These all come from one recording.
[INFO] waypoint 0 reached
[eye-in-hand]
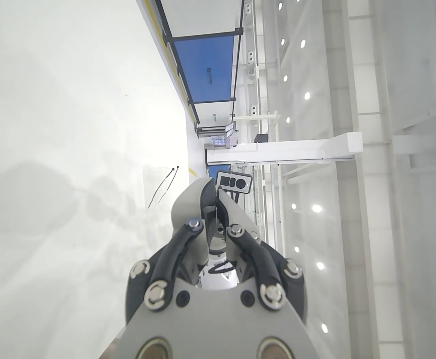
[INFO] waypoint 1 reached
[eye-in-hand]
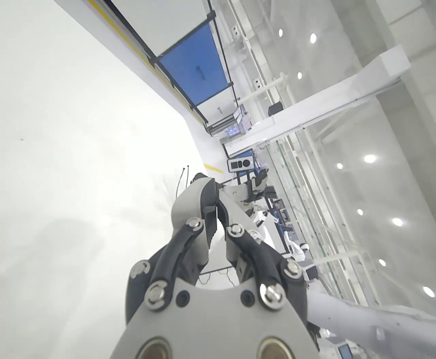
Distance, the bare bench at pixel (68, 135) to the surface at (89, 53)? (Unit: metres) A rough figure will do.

From the bare bench at pixel (68, 135) to the surface at (89, 53) it is 0.22 meters.

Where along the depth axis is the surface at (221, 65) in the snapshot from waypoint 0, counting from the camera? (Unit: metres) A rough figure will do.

The camera sees the surface at (221, 65) in the snapshot from waypoint 0 at a depth of 2.19 meters.

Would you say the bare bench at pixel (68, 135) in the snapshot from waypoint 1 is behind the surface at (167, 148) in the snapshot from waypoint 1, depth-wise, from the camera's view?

no

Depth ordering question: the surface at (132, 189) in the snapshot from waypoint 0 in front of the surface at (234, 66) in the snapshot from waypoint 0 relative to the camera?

yes

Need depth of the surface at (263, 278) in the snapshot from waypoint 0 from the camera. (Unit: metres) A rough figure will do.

Judging by eye, the surface at (263, 278) in the snapshot from waypoint 0 is 0.06 meters from the camera.

